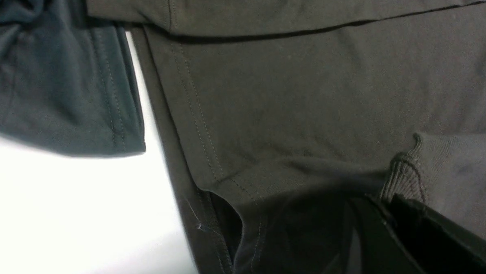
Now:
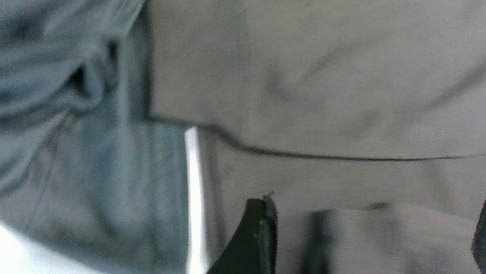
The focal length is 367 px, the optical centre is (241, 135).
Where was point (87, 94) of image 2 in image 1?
[30, 5]
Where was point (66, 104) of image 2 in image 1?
[15, 18]
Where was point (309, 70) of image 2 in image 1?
out of view
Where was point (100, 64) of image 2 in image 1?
out of view
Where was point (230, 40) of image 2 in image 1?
out of view
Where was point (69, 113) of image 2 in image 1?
[21, 29]
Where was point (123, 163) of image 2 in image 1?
[74, 65]
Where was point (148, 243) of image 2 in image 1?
[110, 126]
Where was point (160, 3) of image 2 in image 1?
out of view
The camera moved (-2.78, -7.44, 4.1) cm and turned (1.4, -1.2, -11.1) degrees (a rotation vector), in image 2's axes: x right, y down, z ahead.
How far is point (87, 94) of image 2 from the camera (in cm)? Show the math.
Match in image 1: (30, 5)
Lens distortion: small
Without the rotation = (30, 5) rotated by (-1.4, 1.2, 11.1) degrees = (69, -20)
Parallax in y = -20 - 94 = -114 px
Pixels from centre = -20 - 135 = -155 px
Depth = (focal length * move down - pixels from centre * move ahead) / parallax = (367 * (-7.44) - (-155) * 4.1) / (-114) = (-2730.48 - (-635.5)) / (-114) = -2094.98 / (-114) = 18.4 cm
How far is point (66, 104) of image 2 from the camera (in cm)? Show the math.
Match in image 1: (15, 18)
Lens distortion: small
Without the rotation = (15, 18) rotated by (-1.4, 1.2, 11.1) degrees = (53, -11)
Parallax in y = -11 - 104 = -115 px
Pixels from centre = -11 - 135 = -146 px
Depth = (focal length * move down - pixels from centre * move ahead) / parallax = (367 * (-7.44) - (-146) * 4.1) / (-115) = (-2730.48 - (-598.6)) / (-115) = -2131.88 / (-115) = 18.5 cm
